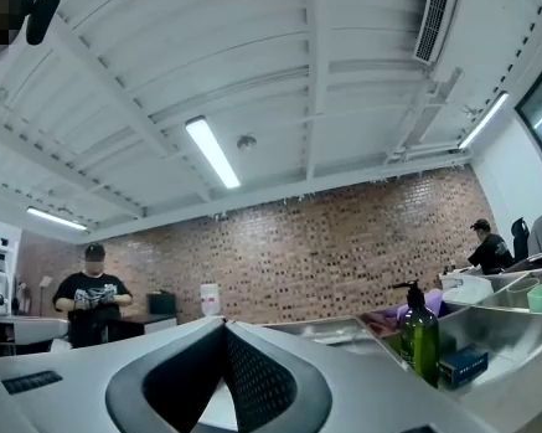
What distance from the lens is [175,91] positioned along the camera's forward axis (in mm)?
1567

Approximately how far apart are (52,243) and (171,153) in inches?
226.94

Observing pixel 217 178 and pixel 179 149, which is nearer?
pixel 179 149

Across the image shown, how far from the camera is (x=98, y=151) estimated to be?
1.83 m

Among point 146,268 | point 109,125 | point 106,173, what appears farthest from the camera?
point 146,268

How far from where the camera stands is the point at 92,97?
119.9 centimetres

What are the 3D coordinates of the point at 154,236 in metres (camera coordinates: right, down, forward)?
(-2.406, 0.406, 3.365)

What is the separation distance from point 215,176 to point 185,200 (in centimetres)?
97.9

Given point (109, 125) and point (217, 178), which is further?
point (217, 178)

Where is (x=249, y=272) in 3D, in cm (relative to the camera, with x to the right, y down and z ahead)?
(-32.7, 92.5, 300.8)

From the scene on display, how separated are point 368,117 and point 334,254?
2109 millimetres

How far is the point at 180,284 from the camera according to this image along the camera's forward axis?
2981mm

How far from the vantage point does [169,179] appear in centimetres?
290.5

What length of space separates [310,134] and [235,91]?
3.825 feet

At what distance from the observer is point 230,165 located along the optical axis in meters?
2.21

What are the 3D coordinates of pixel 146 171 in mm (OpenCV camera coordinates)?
(-1976, -773, 2564)

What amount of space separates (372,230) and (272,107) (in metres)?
2.46

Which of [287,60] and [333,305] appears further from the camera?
[333,305]

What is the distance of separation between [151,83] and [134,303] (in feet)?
12.56

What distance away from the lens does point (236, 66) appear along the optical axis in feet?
5.09

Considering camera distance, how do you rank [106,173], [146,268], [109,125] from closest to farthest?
1. [109,125]
2. [106,173]
3. [146,268]

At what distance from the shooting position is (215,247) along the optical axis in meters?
3.19

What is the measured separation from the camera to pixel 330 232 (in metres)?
3.16
